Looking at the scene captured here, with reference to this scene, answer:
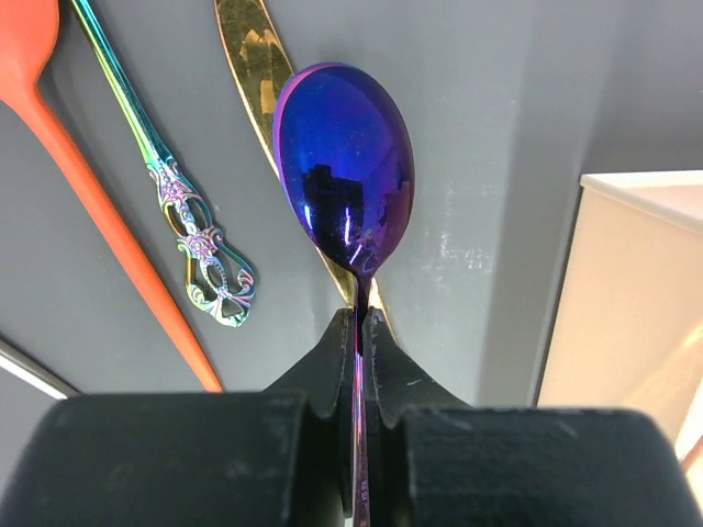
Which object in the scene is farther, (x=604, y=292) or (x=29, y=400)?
(x=29, y=400)

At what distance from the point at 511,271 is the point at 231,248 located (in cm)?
11.0

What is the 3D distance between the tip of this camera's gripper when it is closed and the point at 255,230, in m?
0.049

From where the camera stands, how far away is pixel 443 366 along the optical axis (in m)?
0.190

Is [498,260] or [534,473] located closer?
[534,473]

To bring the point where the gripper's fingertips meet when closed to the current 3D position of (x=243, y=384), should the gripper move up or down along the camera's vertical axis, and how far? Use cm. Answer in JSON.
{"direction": "down", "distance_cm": 3.2}

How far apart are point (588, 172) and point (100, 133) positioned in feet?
0.556

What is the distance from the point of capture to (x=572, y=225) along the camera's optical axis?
0.554ft

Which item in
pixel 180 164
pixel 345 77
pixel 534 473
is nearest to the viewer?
pixel 534 473

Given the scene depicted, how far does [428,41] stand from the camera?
0.134m

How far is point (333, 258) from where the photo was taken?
0.124 meters

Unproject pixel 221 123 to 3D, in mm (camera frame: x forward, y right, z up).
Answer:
(136, -43, 45)

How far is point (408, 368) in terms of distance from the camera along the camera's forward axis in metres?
0.092

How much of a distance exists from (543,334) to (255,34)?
0.163 m

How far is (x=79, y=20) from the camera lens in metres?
0.116

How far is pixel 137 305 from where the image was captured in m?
0.159

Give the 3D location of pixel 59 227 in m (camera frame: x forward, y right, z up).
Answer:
(0.143, -0.100, 0.012)

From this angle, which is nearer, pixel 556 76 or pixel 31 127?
pixel 31 127

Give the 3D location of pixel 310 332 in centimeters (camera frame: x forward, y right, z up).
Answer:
(17.3, -1.9, -2.7)

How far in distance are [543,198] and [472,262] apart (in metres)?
0.036

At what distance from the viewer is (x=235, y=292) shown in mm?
160

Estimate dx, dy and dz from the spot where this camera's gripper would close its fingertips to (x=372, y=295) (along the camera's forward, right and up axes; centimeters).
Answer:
(1.9, 0.5, 0.7)

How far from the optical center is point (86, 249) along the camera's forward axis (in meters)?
0.147

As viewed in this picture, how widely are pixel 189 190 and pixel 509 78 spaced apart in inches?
4.43

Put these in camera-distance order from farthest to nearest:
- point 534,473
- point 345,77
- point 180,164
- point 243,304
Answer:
point 243,304
point 180,164
point 345,77
point 534,473

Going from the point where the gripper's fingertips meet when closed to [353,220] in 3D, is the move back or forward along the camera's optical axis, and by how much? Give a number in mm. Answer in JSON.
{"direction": "back", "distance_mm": 31}

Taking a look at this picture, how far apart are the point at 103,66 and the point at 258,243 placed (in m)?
0.070
